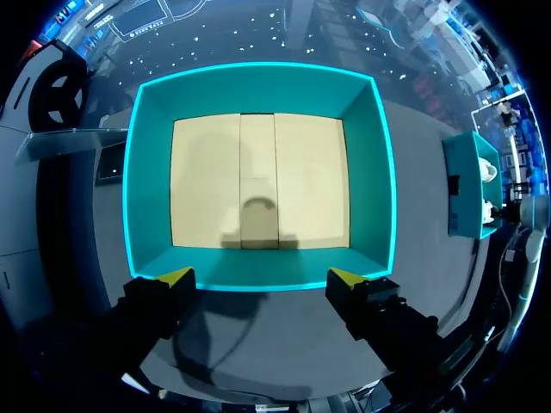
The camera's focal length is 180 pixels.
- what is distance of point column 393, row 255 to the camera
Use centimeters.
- 20.5 cm, roughly.
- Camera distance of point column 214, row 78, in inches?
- Point column 214, row 78 sits about 8.5 in away.
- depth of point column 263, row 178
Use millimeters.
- Roughly 329 mm from the viewpoint.
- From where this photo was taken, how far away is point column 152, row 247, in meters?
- 0.254 m.
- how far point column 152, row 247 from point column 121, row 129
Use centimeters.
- My estimate is 32.9 cm.
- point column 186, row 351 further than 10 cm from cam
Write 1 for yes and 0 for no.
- 1
